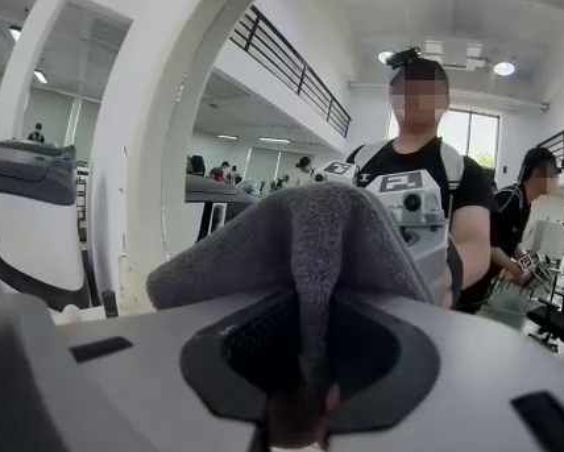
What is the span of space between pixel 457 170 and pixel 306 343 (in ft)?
1.878

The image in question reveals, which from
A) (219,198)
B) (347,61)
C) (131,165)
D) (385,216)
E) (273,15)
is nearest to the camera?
(385,216)

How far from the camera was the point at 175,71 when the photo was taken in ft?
0.631

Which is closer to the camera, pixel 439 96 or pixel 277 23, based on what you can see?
pixel 439 96

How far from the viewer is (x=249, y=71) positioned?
237.9 centimetres

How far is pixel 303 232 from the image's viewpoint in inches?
3.92

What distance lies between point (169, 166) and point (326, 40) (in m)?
4.888

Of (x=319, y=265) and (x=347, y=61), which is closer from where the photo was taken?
(x=319, y=265)

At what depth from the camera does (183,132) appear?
0.780ft

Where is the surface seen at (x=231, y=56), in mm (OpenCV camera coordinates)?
(-769, -2206, 2066)

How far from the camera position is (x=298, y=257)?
0.328ft

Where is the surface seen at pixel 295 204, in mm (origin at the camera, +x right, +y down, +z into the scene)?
(7, -11, 102)

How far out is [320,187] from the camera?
0.327 feet

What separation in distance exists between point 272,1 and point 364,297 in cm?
389.6

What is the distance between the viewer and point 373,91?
4.508 metres

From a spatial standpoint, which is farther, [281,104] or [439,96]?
[281,104]

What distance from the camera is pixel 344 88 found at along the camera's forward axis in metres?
4.371

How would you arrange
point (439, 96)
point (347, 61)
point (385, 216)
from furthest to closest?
point (347, 61) → point (439, 96) → point (385, 216)

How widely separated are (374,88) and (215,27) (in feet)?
20.555

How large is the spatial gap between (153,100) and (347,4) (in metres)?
5.166

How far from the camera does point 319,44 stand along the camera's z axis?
301.2 centimetres

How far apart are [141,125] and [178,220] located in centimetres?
12.8

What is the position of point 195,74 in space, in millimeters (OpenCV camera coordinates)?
(-122, -192, 210)
